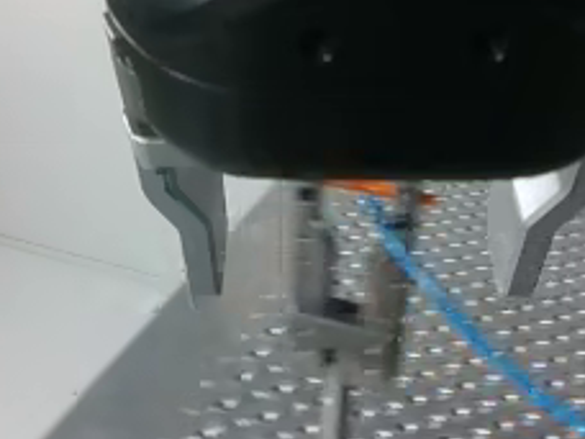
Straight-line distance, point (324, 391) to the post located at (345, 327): 0.17 meters.
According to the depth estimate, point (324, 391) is 0.37 meters from the camera.
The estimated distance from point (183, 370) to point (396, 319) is 0.19 meters.
